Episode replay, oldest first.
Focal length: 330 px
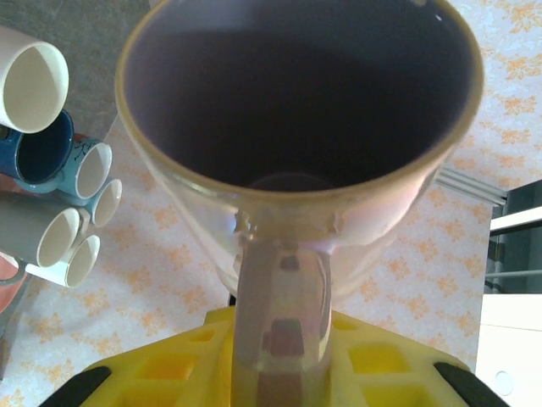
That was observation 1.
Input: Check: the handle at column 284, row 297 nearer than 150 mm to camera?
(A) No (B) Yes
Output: B
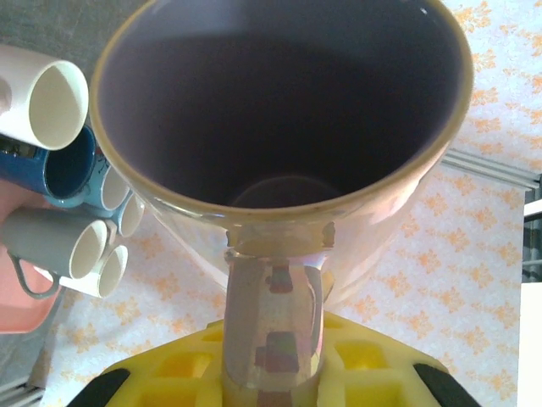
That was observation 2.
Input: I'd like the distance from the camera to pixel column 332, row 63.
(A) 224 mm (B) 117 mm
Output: B
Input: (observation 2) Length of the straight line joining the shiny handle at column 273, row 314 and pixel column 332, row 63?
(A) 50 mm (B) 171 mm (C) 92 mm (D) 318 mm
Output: C
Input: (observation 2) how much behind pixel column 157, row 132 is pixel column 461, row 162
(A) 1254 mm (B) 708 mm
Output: B
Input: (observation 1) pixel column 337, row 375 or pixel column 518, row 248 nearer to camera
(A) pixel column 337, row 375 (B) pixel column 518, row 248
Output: A
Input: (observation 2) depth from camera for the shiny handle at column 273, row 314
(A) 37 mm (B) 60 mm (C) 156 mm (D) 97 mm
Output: B
